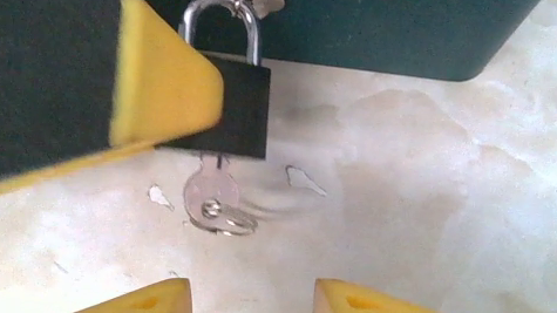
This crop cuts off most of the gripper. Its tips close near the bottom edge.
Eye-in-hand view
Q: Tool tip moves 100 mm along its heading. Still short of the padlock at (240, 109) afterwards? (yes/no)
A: No
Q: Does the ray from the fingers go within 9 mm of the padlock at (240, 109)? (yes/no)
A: No
